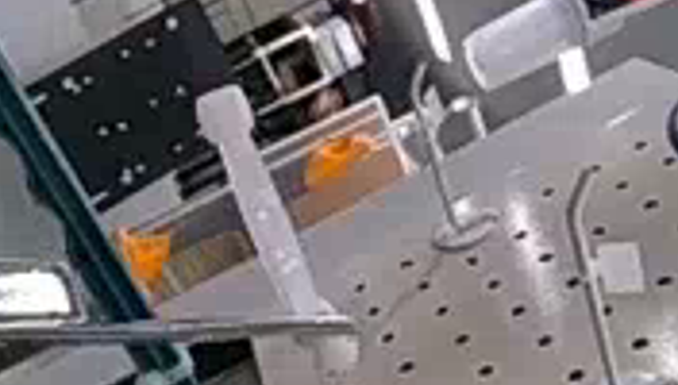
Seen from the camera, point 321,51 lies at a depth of 652.6 cm.
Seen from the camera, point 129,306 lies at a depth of 23.0 cm.
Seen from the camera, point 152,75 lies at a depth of 448.4 cm.
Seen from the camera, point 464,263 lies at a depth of 44.1 cm.
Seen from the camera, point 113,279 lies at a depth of 22.6 cm.
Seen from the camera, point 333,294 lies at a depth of 47.0 cm.
